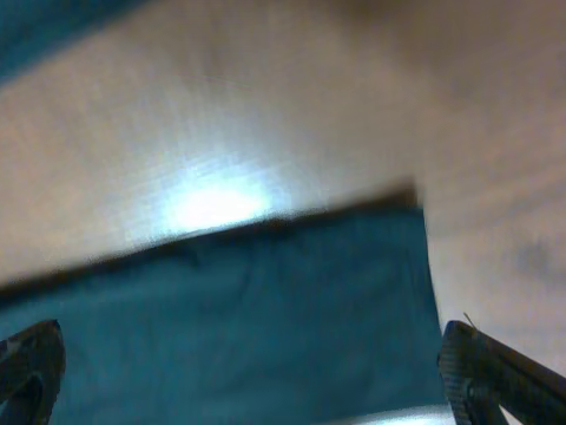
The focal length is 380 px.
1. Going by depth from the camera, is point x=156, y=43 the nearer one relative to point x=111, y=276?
Yes.
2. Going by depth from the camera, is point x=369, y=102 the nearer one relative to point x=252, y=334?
Yes.
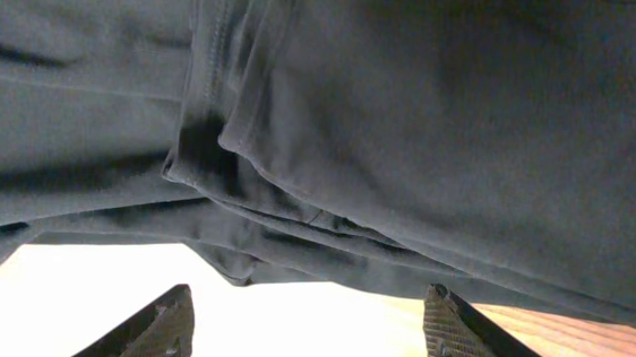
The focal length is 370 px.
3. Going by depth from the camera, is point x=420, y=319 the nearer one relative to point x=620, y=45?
No.
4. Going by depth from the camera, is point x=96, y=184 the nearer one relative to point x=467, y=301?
Yes.
